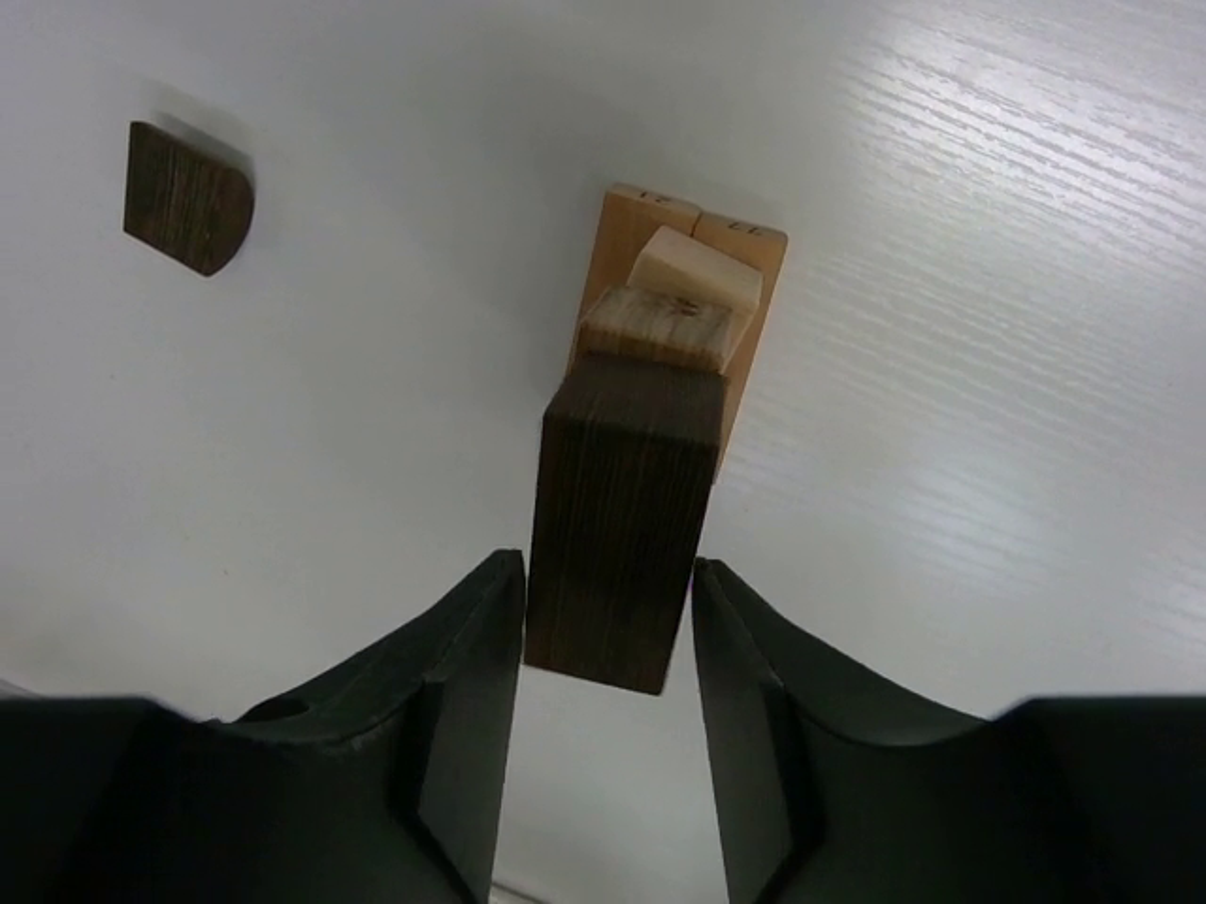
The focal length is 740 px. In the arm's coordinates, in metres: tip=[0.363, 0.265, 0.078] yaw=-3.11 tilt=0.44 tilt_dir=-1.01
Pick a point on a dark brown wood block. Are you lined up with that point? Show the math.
Dark brown wood block: at (191, 206)
Where the gripper would land: (603, 568)
Offset right in the image ≈ -0.140 m
Offset up in the image ≈ 0.056 m
Image right, in the arm's axes = (cos(yaw), sin(yaw)) = (cos(-3.11), sin(-3.11)) = (-1.000, -0.032)
Image up, in the arm's axes = (-sin(yaw), cos(yaw)) = (0.032, -1.000)
Move = offset right × image right + offset up × image up = -0.140 × (-1.000, -0.032) + 0.056 × (0.032, -1.000) = (0.142, -0.052) m
New position = tip + move = (0.363, 0.265) + (0.142, -0.052) = (0.505, 0.213) m
Length of the move = √(0.142² + (-0.052)²) = 0.151 m
Lined up (within 0.02 m)? 0.151 ≥ 0.02, so no
